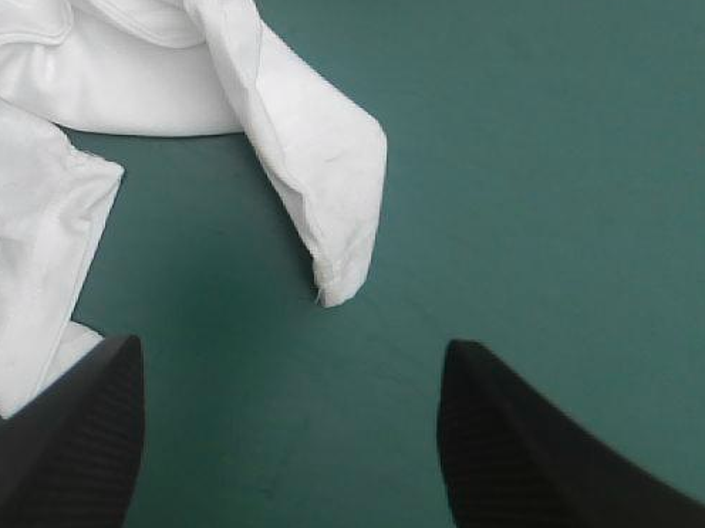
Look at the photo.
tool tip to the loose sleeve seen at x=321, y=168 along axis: 20 centimetres
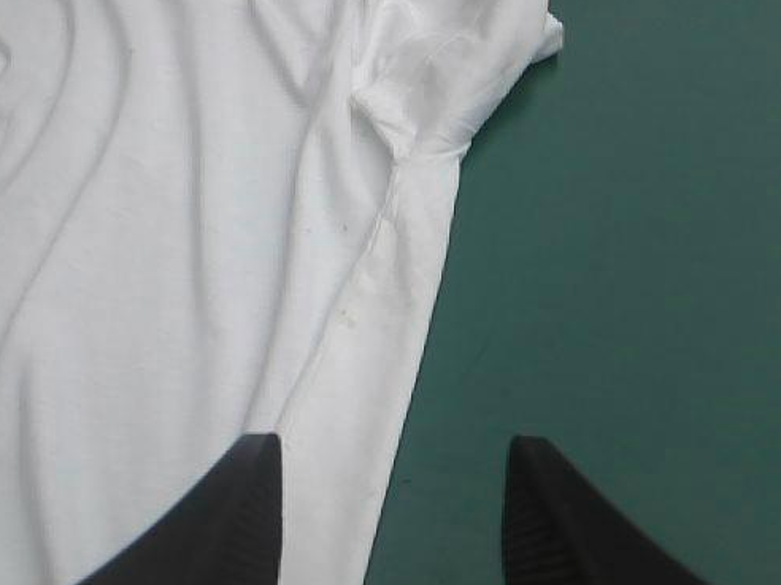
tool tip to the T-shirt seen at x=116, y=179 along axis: 37 centimetres
